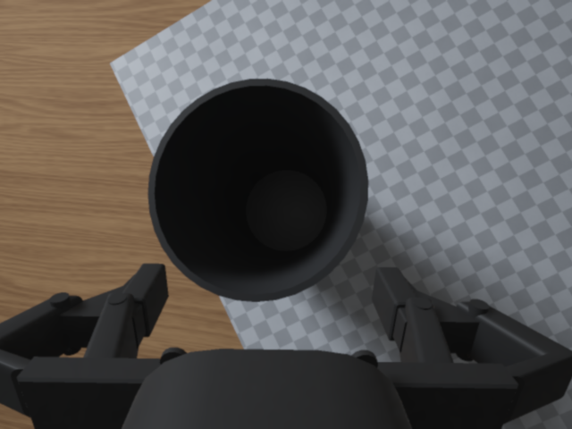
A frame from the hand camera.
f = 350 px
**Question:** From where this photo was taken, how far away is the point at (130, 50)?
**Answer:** 27.4 cm.

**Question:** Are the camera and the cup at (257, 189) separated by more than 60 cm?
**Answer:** No.

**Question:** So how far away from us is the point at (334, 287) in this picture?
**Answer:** 24.1 cm.

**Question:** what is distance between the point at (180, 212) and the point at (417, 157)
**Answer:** 16.5 cm.

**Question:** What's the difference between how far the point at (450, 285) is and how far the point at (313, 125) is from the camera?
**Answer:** 7.2 cm.

